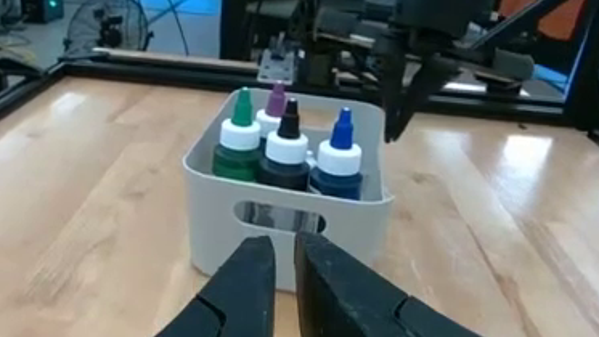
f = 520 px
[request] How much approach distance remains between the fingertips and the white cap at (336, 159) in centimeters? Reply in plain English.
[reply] Measured along the approach axis, the fingertips are short of the white cap at (336, 159) by 21.7 cm.
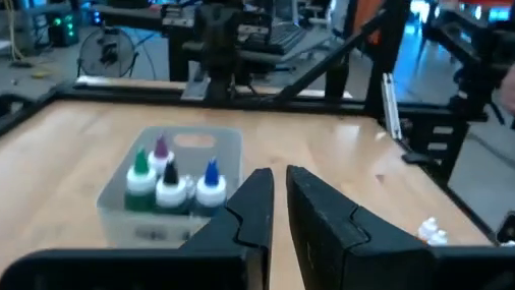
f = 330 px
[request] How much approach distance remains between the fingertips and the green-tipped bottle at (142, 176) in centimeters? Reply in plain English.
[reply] Measured along the approach axis, the fingertips are short of the green-tipped bottle at (142, 176) by 17.9 cm.
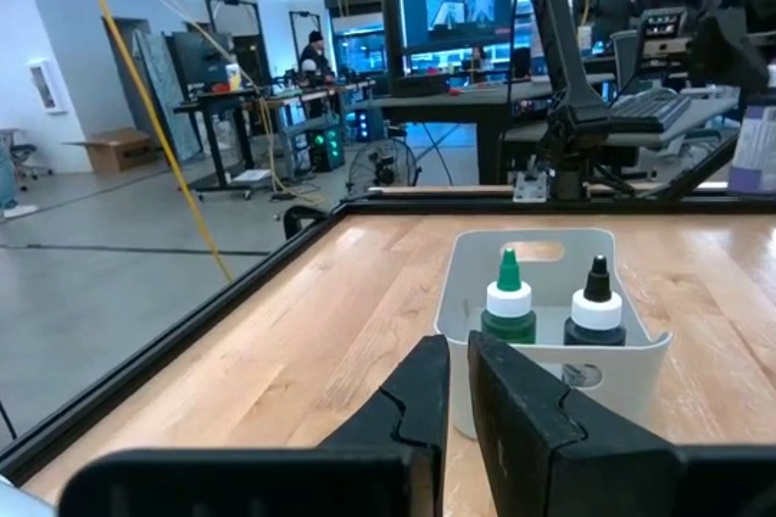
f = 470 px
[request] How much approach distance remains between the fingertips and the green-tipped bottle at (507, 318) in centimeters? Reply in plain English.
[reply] Measured along the approach axis, the fingertips are short of the green-tipped bottle at (507, 318) by 16.2 cm.
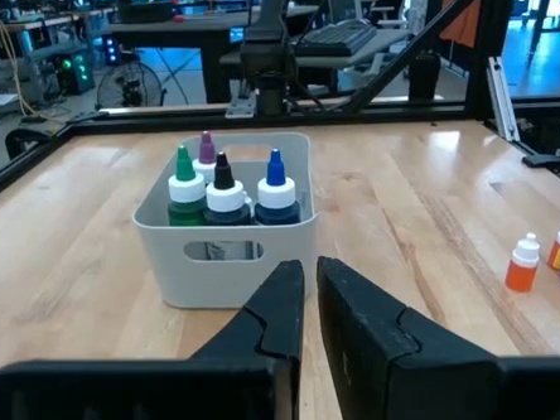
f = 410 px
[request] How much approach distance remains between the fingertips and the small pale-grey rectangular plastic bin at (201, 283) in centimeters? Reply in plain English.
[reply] Measured along the approach axis, the fingertips are short of the small pale-grey rectangular plastic bin by 16.9 cm.
